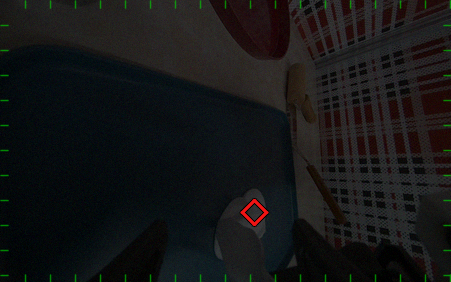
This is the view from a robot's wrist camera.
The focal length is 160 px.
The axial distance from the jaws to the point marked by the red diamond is 9.3 centimeters.
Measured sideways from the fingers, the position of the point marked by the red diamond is 3.7 centimeters right.
